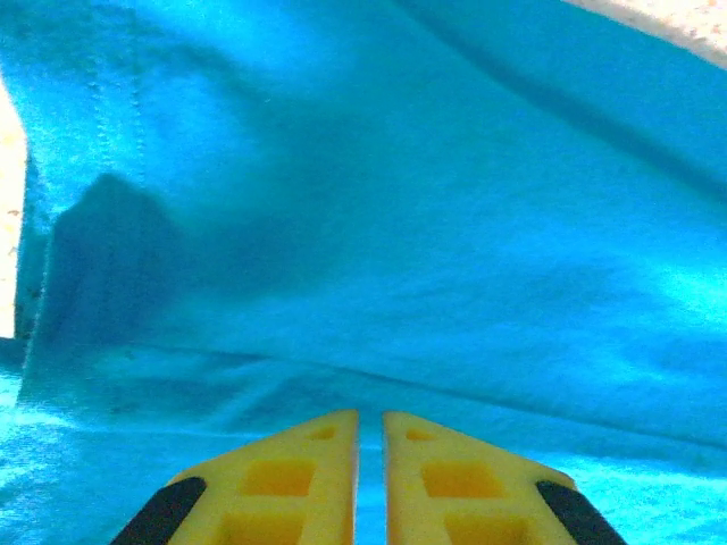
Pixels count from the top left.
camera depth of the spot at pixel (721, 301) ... 14.8cm
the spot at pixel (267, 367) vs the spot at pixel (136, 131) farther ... the spot at pixel (267, 367)
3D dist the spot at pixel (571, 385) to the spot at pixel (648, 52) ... 10.3cm
